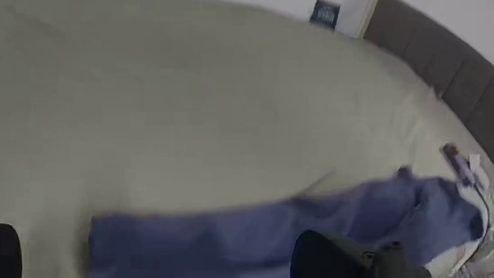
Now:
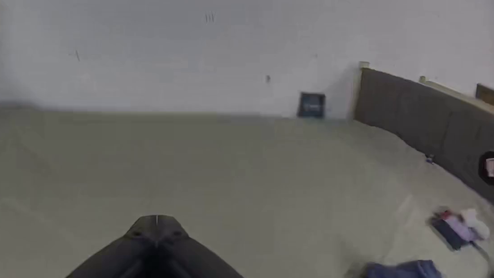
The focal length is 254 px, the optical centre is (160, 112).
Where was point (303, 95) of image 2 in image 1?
[319, 2]
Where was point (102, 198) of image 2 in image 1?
[122, 54]
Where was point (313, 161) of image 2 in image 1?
[335, 59]
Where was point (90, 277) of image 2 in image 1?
on the gripper
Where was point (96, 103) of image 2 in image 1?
out of view
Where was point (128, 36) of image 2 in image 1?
out of view
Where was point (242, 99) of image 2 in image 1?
out of view
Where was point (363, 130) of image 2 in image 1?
[375, 50]
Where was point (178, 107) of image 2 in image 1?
out of view
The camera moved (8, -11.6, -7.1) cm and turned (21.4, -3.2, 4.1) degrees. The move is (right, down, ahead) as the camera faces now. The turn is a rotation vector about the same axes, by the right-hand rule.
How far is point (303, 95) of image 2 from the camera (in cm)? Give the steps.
Match in image 1: (319, 2)
Lens distortion: too large to triangulate
Estimated depth ≈ 123.5 cm
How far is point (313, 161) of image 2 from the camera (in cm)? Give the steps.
Match in image 1: (335, 59)
Lens distortion: too large to triangulate
Estimated depth ≈ 72.1 cm
